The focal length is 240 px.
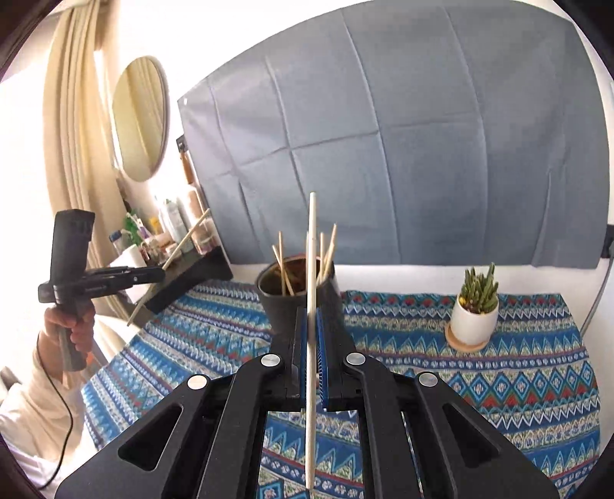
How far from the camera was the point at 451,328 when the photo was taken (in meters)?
0.309

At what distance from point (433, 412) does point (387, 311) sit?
38.9 cm

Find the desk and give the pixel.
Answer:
[499,369]

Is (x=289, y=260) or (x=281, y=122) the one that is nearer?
(x=289, y=260)

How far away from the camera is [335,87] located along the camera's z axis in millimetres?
387

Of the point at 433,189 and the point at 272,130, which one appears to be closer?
the point at 433,189

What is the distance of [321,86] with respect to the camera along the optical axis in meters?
0.397

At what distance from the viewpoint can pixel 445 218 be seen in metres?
0.418

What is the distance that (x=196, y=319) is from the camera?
0.541 meters

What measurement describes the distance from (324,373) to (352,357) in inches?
0.46

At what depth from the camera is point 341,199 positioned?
51.1cm

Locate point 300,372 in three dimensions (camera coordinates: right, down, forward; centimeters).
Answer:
(-0.2, 4.1, 7.7)

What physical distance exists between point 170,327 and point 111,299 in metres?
0.683

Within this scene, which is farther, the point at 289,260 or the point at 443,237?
the point at 443,237

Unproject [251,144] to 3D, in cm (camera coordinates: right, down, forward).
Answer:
(-14.0, -28.3, 54.3)

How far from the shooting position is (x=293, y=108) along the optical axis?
0.450 meters

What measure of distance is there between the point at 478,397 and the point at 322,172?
50.9 cm

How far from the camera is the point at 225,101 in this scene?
508mm
